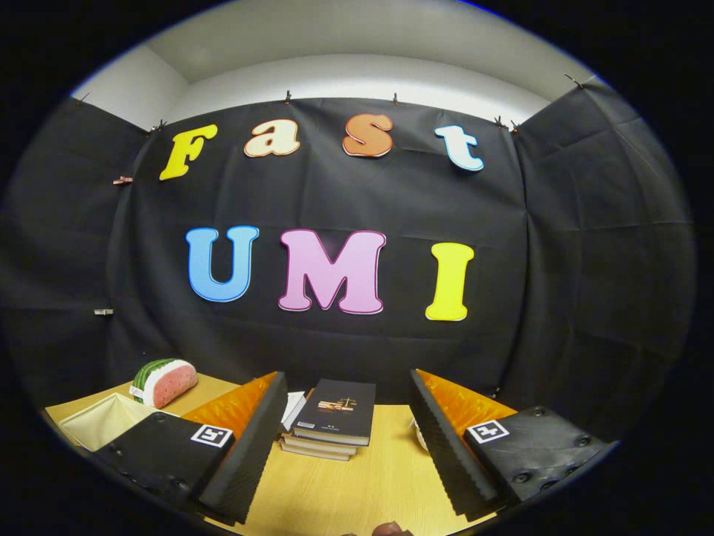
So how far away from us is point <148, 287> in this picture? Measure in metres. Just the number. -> 0.784
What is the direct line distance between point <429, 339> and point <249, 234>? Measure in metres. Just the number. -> 0.791
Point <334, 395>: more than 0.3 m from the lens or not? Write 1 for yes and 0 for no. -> 1
